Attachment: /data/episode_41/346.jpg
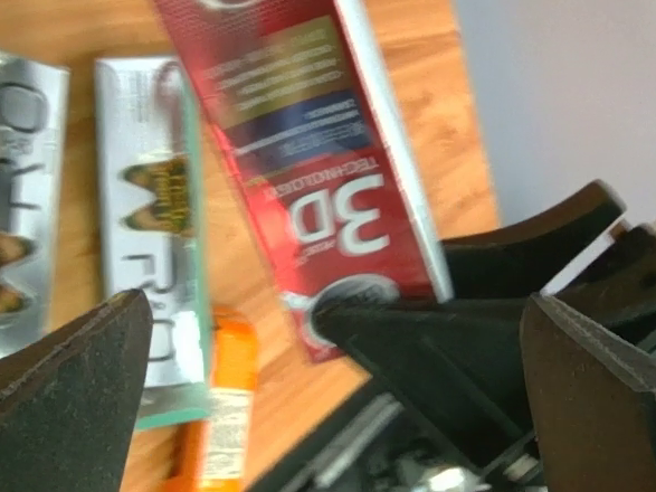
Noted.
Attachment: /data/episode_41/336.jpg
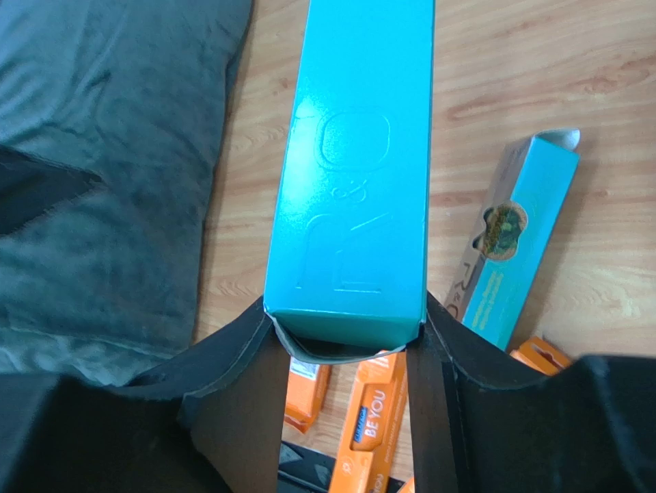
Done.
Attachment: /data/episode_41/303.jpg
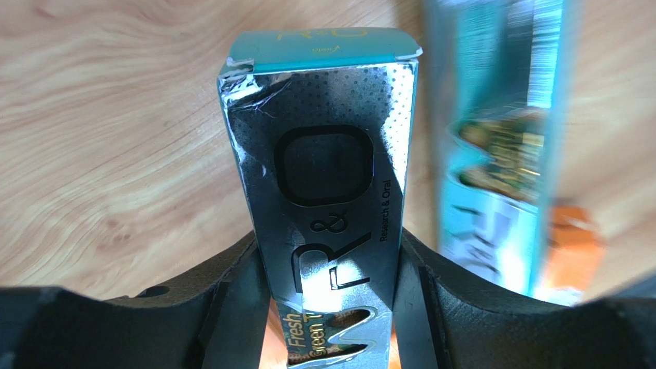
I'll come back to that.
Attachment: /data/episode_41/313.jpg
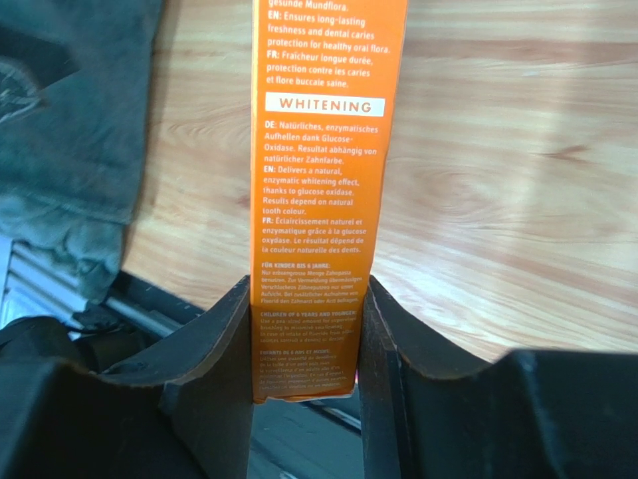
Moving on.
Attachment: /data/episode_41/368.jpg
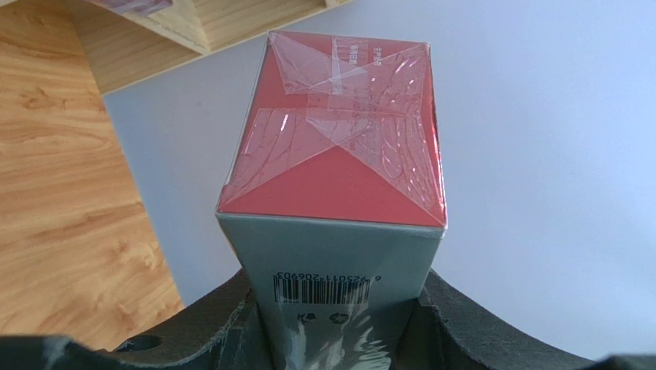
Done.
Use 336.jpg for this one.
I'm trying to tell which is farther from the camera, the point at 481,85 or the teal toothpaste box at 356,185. point at 481,85
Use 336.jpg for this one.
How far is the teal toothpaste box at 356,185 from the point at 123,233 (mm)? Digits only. 522
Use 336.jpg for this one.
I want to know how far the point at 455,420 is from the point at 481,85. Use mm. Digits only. 440
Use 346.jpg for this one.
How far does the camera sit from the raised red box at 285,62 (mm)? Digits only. 223
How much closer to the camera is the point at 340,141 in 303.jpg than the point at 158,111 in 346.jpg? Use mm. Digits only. 326
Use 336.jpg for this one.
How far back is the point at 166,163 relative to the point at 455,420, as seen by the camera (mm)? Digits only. 536
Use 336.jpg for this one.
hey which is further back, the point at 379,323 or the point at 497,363 point at 379,323
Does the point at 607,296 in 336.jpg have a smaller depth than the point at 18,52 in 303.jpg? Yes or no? no
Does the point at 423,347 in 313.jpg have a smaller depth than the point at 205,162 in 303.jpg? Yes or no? yes
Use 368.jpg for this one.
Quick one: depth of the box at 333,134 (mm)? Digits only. 86
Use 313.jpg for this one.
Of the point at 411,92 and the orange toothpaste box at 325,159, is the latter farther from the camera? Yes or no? no
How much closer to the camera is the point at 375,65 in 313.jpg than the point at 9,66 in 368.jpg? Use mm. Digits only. 509
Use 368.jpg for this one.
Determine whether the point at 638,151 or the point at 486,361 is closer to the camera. point at 486,361
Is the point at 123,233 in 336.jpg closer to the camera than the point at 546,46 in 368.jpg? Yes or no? yes
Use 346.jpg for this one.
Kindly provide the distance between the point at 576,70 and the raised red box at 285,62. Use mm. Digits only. 621
